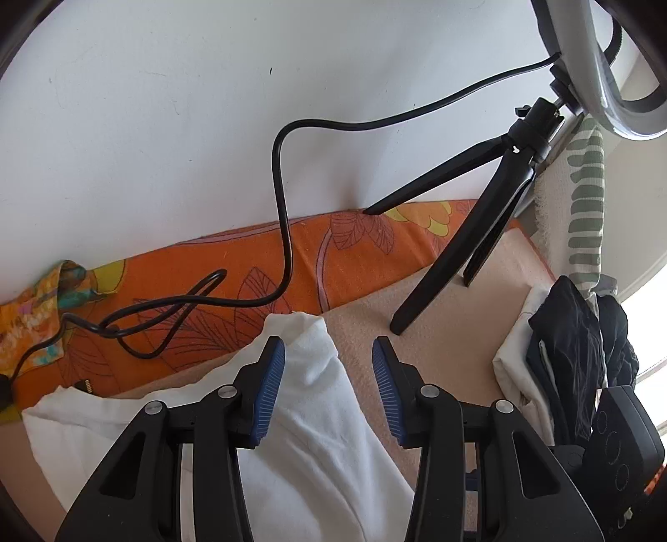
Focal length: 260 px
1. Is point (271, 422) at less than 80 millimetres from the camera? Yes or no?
no
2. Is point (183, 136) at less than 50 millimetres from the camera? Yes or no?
no
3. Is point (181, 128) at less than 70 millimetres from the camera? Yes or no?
no
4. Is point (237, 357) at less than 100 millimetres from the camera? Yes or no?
no
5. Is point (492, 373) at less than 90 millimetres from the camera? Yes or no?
no
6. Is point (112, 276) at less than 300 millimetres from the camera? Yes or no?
yes
